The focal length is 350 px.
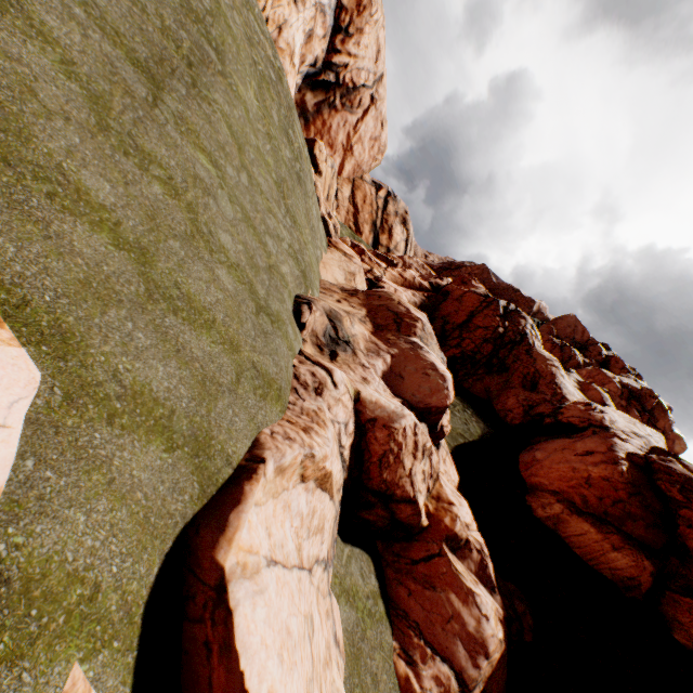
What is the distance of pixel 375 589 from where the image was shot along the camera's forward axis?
1393cm

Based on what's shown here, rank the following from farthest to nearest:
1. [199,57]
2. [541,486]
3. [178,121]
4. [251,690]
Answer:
[541,486], [199,57], [178,121], [251,690]

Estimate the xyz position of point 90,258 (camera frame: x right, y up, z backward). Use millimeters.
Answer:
(-4992, 1720, -6754)

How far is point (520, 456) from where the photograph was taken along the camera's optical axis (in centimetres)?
2900

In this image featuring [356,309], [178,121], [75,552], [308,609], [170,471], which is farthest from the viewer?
[356,309]

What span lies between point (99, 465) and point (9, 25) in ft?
30.3

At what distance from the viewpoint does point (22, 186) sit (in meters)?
6.13

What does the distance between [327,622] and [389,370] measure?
1082 cm

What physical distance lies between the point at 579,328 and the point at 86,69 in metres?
80.1

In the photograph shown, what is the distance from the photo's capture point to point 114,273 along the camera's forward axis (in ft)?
23.3

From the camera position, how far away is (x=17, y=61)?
23.1 ft

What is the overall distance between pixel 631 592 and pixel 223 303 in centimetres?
2753

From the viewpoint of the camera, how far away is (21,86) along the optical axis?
22.7 ft

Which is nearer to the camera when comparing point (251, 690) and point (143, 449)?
point (251, 690)

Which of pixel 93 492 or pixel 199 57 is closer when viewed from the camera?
pixel 93 492

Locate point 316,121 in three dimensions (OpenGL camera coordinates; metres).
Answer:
(-4.05, 30.54, -47.09)

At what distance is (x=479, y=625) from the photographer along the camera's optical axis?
14148mm

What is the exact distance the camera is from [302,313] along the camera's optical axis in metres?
15.3

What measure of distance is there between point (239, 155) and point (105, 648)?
1585cm

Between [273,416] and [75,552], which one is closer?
[75,552]

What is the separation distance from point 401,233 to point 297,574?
63277 mm

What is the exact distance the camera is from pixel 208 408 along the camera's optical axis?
8.02 meters

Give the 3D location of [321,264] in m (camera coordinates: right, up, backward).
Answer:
(-1.92, 6.17, -26.14)
